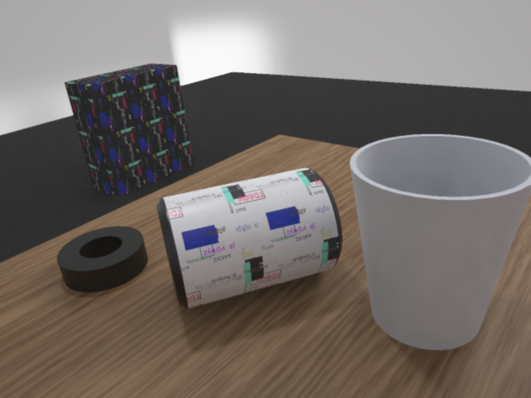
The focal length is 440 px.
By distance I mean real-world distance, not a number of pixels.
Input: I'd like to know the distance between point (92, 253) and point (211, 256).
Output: 14cm
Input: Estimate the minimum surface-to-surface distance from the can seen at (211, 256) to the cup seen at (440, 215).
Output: 2cm
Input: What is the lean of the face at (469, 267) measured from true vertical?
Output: 8 degrees
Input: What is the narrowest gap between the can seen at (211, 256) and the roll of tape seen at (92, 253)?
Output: 3cm
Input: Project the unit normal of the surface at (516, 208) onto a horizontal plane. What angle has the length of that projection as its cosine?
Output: 8 degrees
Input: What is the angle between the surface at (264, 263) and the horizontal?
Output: 89 degrees
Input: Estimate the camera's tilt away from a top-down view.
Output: 64 degrees
